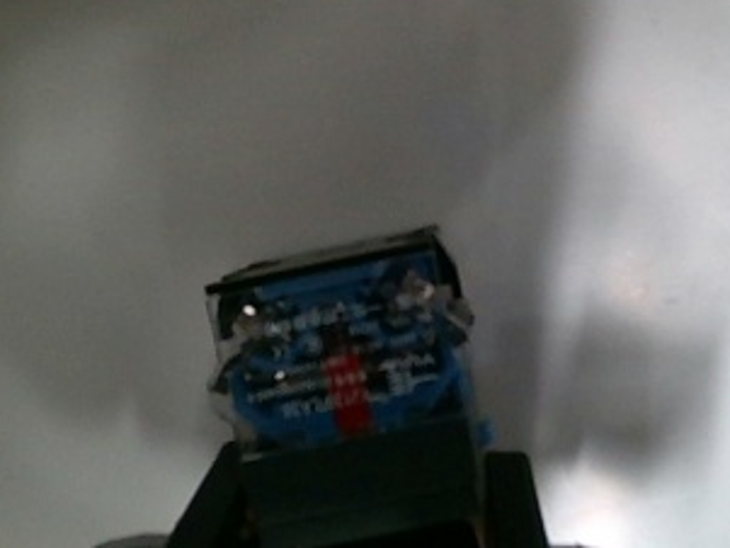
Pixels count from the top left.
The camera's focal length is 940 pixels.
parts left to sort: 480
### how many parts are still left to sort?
480 parts

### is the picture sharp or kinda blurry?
kinda blurry and grainy

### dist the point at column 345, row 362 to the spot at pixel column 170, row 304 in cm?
I get 4.3 cm.

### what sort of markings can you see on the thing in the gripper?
it has small pale lettering on blue, with a red patch near the middle.

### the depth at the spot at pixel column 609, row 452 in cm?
Close to 16.0 cm.

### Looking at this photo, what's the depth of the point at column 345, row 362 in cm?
The point at column 345, row 362 sits about 13.5 cm away.

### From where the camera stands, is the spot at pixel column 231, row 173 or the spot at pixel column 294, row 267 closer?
The spot at pixel column 294, row 267 is closer.

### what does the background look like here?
it's a plain, pale grey surface with soft shadows and some bright glare.

